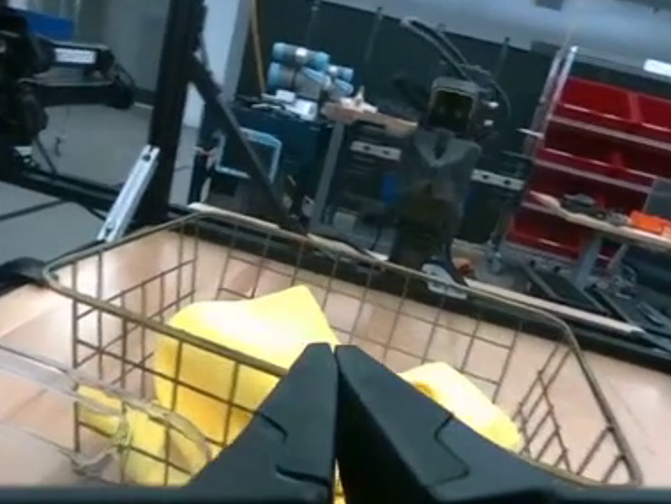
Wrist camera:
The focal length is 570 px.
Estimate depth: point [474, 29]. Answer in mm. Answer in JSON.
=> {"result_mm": 4346}
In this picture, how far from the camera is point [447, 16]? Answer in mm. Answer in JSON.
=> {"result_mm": 4323}
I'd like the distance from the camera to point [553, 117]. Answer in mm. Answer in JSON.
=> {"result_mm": 4089}
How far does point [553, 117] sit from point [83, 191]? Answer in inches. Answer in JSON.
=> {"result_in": 152.1}
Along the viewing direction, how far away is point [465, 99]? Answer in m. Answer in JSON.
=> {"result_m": 0.588}
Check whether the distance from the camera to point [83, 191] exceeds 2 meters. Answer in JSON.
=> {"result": false}
